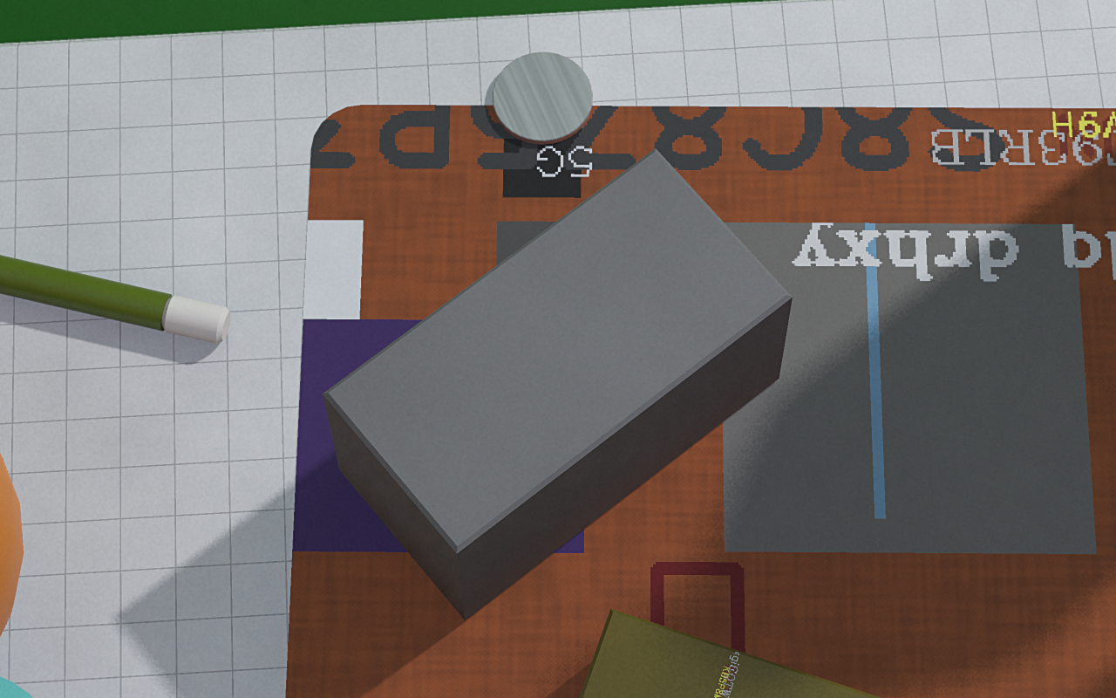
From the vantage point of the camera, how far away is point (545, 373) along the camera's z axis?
59.5 centimetres

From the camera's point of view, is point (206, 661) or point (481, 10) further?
point (481, 10)

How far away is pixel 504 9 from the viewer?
1.17 m

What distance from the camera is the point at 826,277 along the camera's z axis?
654 millimetres

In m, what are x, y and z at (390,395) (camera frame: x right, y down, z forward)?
(-0.034, 0.009, 0.594)

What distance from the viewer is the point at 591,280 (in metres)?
0.60

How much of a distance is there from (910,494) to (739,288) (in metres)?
0.07

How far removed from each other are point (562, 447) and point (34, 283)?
0.13 metres

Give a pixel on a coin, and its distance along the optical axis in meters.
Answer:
[542,98], 0.669 meters

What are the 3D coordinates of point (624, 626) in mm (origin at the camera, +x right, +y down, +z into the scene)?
(14, 56, 593)

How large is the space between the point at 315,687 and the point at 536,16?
168 mm

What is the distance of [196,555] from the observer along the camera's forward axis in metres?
0.63

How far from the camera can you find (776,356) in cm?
62.8

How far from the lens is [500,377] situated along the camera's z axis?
59.5cm

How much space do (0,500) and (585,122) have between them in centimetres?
16.7

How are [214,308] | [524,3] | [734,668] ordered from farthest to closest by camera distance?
[524,3] → [214,308] → [734,668]

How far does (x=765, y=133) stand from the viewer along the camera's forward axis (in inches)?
26.28
